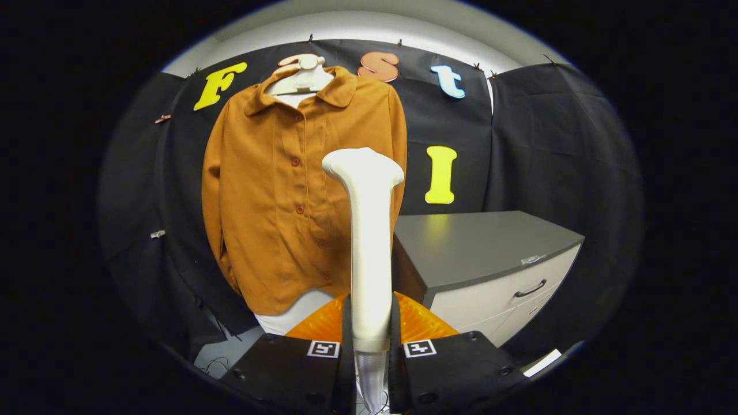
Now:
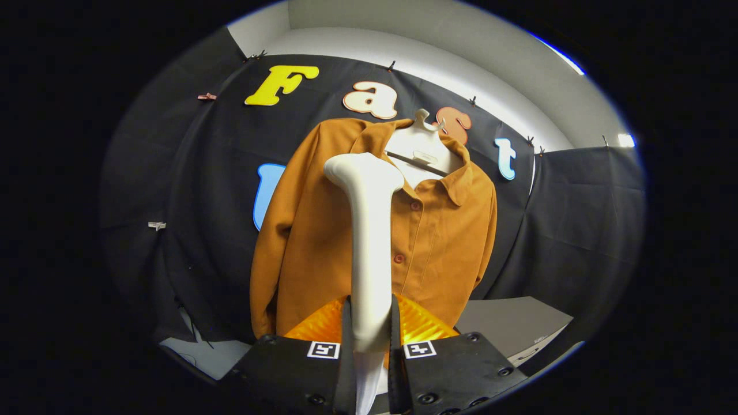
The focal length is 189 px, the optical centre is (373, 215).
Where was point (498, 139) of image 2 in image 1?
[435, 67]
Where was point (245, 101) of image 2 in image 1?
[194, 108]
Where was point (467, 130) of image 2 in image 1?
[395, 65]
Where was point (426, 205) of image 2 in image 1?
[307, 116]
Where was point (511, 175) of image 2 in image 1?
[460, 94]
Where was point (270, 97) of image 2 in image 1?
[212, 97]
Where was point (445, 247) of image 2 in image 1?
[338, 145]
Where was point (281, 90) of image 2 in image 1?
[220, 89]
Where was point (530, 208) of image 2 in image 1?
[497, 123]
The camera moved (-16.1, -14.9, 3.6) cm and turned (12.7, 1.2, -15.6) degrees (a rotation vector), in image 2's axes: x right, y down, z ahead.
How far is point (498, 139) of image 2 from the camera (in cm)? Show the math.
In image 1: (435, 67)
Lens distortion: too large to triangulate
Depth: about 79.8 cm
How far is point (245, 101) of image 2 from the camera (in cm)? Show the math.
In image 1: (194, 108)
Lens distortion: too large to triangulate
Depth: about 52.2 cm
